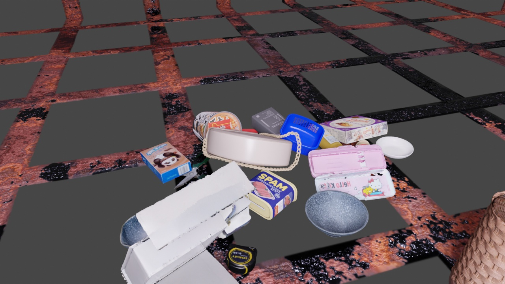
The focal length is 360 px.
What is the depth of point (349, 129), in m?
1.085
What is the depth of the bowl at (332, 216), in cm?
80.6
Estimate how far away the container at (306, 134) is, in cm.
103.3
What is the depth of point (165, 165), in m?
0.988
